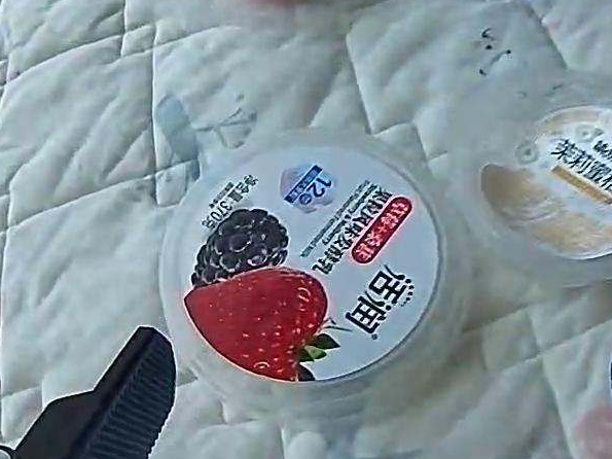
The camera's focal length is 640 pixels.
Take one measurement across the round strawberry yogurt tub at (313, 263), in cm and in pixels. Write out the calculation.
Physical span: about 8.9 cm
Edge pixels: (314, 131), (314, 421)
Span in pixels = 421 - 131 = 290 px
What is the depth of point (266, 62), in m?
0.239
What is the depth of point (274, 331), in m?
0.163
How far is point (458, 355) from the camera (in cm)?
17.5
